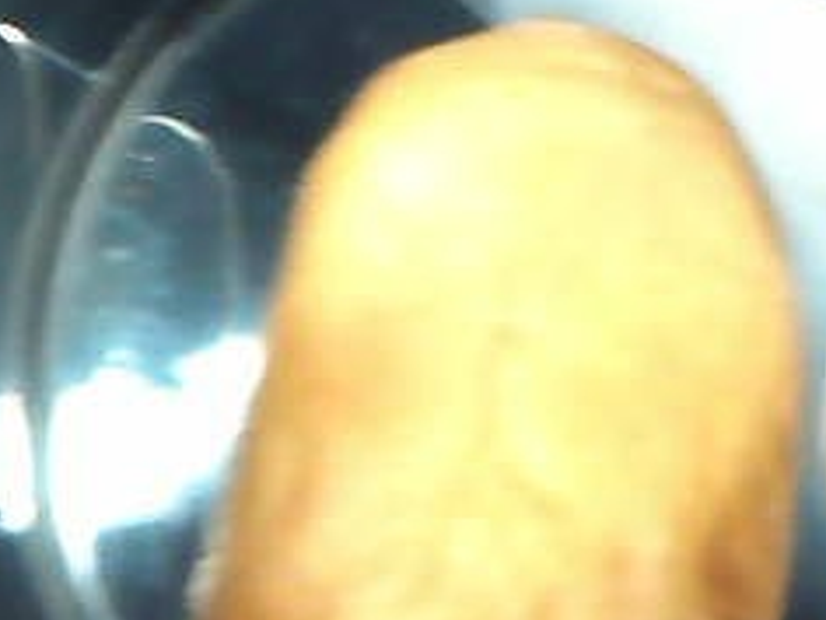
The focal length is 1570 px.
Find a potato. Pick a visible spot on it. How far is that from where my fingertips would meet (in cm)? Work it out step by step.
Where the fingertips would meet: pixel (348, 425), depth ≈ 13.4 cm
Potato: pixel (498, 460), depth ≈ 12.7 cm
Forward = object depth − fingertip depth = 12.7 − 13.4 = -0.7 cm
Right of the fingertips ≈ 1.2 cm
Down from the fingertips ≈ 0.1 cm
Distance = √(forward² + right² + down²) = √((-0.7)² + 1.2² + 0.1²) = 1.4 cm
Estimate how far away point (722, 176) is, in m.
0.136
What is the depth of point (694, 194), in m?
0.133
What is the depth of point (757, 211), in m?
0.137
